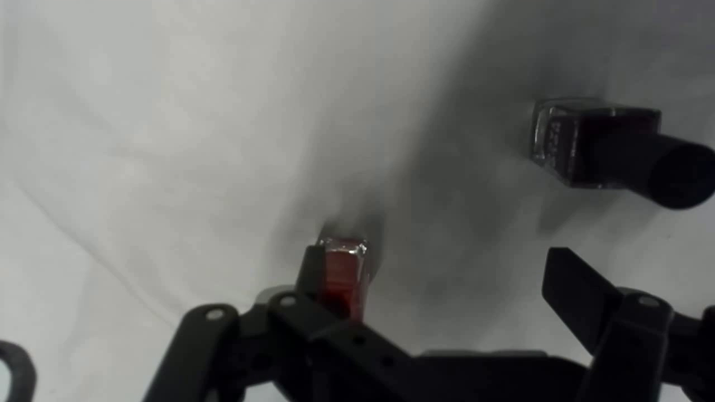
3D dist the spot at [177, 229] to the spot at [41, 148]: 7.6 cm
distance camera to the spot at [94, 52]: 18.4 cm
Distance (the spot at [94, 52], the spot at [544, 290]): 21.8 cm
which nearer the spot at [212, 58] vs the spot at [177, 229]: The spot at [212, 58]
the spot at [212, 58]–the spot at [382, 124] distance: 8.0 cm
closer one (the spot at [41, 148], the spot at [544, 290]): The spot at [544, 290]
